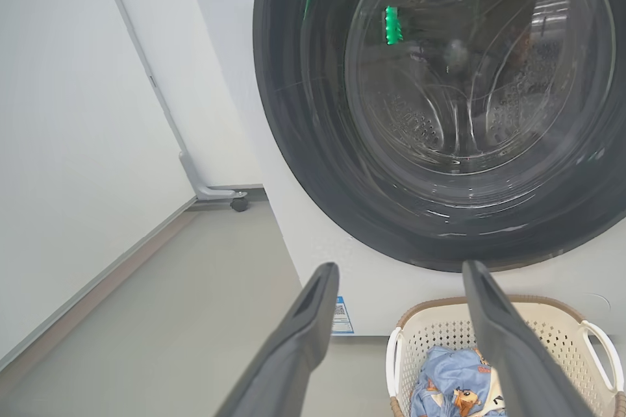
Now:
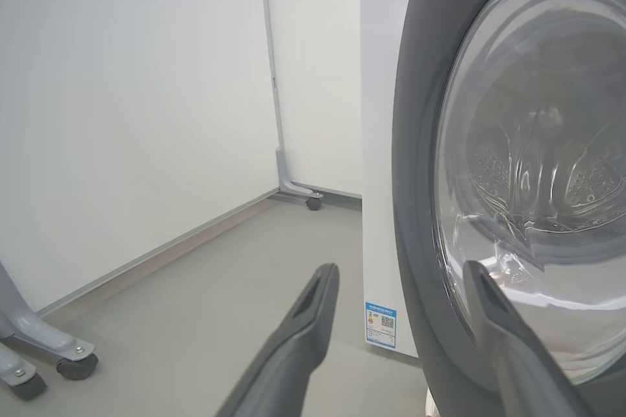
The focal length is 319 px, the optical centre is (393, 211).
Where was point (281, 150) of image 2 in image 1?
[185, 154]
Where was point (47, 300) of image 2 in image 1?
out of view
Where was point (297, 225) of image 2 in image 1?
[227, 230]
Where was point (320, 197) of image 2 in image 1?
[244, 195]
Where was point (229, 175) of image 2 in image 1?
[131, 197]
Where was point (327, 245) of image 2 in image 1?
[264, 243]
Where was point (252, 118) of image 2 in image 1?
[139, 127]
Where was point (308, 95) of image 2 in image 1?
[196, 85]
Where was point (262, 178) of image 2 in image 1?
[170, 191]
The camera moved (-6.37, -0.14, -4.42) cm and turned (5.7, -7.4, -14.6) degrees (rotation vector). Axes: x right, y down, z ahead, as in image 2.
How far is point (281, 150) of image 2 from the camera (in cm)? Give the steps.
In image 1: (185, 154)
Lens distortion: small
With the camera's turn undone = (185, 154) rotated by (-5.7, 7.4, 14.6) degrees = (257, 148)
Shift in x = 257 − 281 = -24 px
Pixels from centre = 257 − 393 = -136 px
Depth = (focal length × move right − pixels from centre × move ahead) ÷ shift = (319 × (-6.37) − (-136) × (-4.42)) ÷ (-24) = (-2032.03 − 601.12) ÷ (-24) = -2633.15 ÷ (-24) = 109.7 cm
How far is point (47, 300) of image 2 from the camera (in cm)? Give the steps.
In image 1: out of view, so can't triangulate
Estimated depth ≈ 57.9 cm
